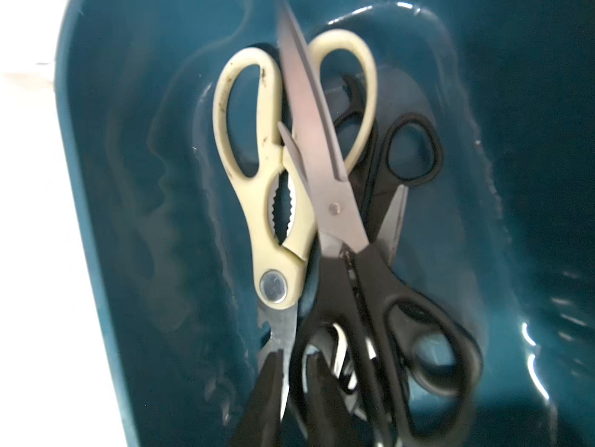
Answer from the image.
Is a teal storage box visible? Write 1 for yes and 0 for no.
1
